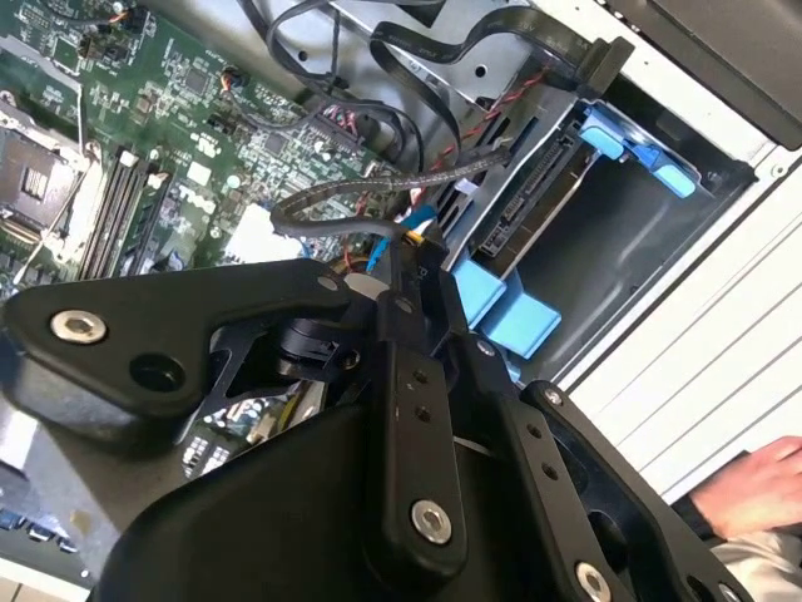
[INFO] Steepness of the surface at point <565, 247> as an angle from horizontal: 89 degrees
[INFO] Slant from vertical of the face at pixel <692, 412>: 90 degrees
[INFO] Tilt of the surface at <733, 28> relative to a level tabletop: 10 degrees
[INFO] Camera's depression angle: 61 degrees
